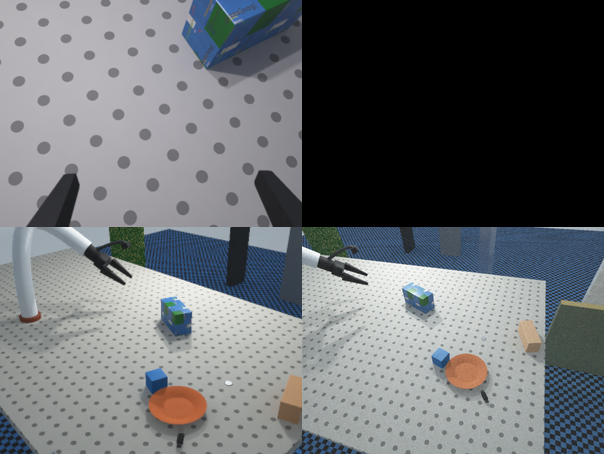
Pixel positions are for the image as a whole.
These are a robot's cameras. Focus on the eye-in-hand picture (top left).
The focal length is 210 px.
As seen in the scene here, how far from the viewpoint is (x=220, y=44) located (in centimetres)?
25.4

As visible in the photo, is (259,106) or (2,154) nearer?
(2,154)

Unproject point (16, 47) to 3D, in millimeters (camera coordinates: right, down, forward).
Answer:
(-184, -90, 290)

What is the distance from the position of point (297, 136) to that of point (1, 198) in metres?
0.368

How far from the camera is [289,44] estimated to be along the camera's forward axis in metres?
0.335

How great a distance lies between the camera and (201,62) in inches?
12.19

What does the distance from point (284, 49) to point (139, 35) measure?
225 mm

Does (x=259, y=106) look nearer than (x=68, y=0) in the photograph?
Yes

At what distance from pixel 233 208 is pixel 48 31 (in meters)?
0.336

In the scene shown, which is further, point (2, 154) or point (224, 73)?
point (224, 73)

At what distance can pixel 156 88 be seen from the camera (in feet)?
0.951

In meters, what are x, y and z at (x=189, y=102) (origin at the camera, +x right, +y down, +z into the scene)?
(0.052, -0.014, 0.288)

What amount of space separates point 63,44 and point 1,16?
100 millimetres

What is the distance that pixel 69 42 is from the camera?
0.300 metres

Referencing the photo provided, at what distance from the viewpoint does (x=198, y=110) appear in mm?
285

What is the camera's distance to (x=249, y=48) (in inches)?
12.77

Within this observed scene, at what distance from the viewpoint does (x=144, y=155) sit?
0.260 meters

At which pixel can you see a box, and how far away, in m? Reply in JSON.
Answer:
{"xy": [235, 25], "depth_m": 0.223}
